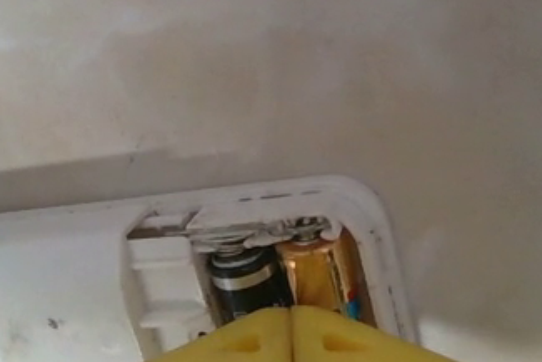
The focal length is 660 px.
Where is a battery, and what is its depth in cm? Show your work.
Location: (247, 279)
Edges: (212, 287), (282, 269)
Apparent size = sqrt((282 - 212)**2 + (287 - 269)**2) = 72 px
Real size ~ 1.0 cm
Depth = focal length * real size / apparent size = 660 * 1.0 / 72 = 9.2 cm
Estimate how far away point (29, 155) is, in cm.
11.3
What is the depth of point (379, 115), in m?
0.092
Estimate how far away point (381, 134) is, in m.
0.093
